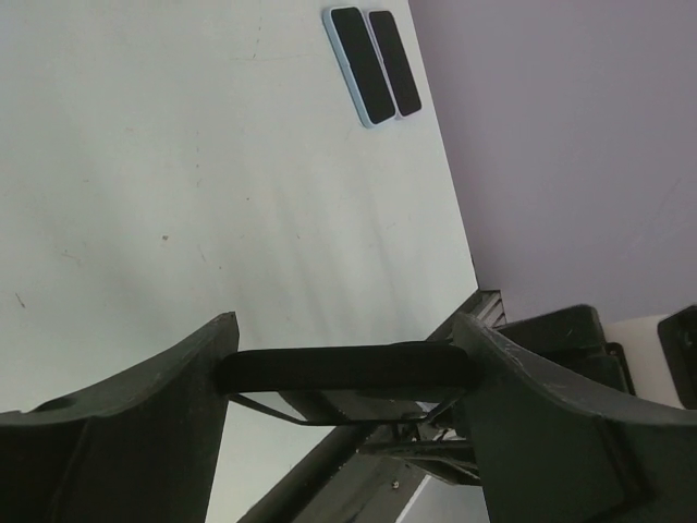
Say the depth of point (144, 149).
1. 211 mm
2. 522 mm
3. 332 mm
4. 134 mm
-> 3. 332 mm
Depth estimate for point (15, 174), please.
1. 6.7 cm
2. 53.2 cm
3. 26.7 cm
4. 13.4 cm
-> 3. 26.7 cm
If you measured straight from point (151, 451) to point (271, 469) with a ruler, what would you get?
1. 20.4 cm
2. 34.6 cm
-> 2. 34.6 cm
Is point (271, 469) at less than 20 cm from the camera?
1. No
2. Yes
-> 1. No
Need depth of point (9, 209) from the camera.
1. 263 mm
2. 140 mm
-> 1. 263 mm
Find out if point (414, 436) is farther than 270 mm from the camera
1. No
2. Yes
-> 2. Yes
